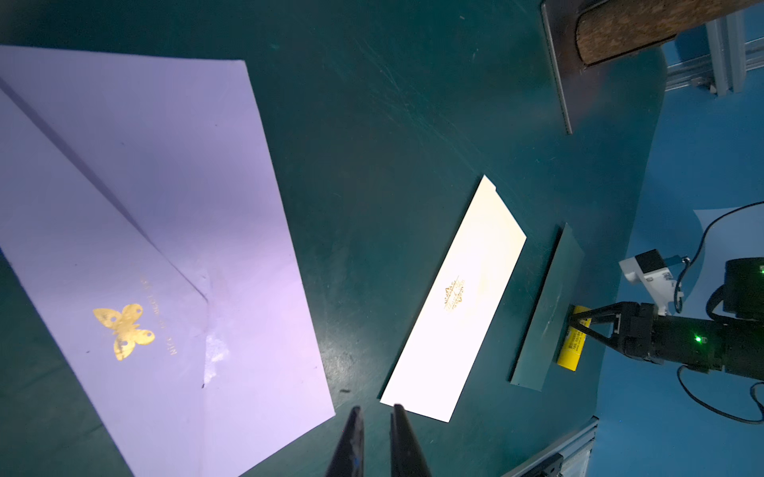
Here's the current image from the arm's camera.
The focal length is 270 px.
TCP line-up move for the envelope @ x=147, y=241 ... left 0.112 metres, up 0.035 metres
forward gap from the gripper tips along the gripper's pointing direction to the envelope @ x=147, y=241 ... 0.056 metres
